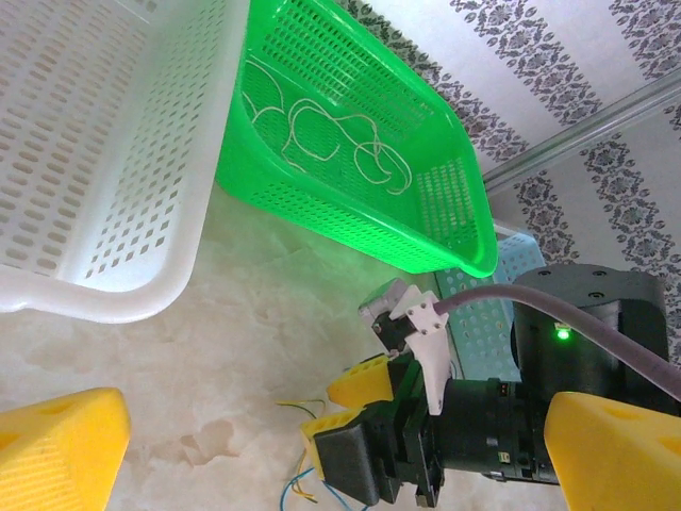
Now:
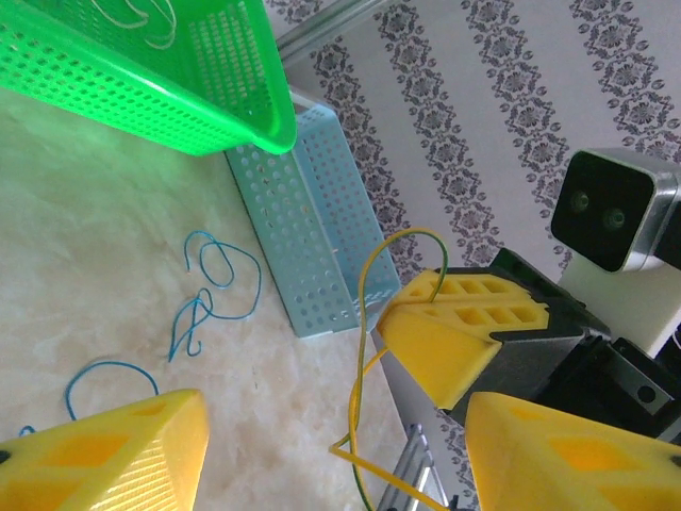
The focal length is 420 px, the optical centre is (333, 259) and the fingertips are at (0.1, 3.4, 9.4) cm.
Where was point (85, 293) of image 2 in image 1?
[332, 365]
